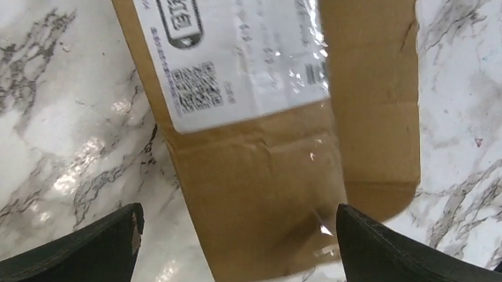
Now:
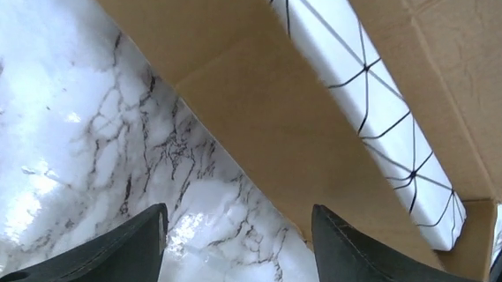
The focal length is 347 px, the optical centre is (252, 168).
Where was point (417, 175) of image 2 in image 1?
moved
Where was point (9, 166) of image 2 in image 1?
[66, 94]
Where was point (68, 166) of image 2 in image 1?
[110, 104]
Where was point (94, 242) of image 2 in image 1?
on the gripper
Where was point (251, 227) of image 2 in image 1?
hidden
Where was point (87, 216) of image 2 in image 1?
[118, 148]
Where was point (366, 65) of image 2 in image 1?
moved
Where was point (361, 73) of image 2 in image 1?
moved
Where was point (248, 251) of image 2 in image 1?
hidden
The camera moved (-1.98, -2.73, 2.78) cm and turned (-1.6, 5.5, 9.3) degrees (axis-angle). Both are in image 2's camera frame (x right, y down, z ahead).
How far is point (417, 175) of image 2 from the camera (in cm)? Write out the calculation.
Match in image 1: it moved, so can't triangulate
Estimated depth ≈ 16.6 cm
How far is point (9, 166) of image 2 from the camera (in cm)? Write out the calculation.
Match in image 1: (66, 94)
Lens distortion: small
With the camera's turn undone = (66, 94) rotated by (1.6, -5.5, -9.3) degrees = (8, 115)
Disparity in y = 115 - 166 = -51 px
Pixels from centre = 115 - 168 = -53 px
Depth = (focal length · move down - pixels from centre · move ahead) / disparity = (347 · (-2.73) - (-53) · 2.78) / (-51) = (-947.31 - (-147.34)) / (-51) = -799.97 / (-51) = 15.7 cm
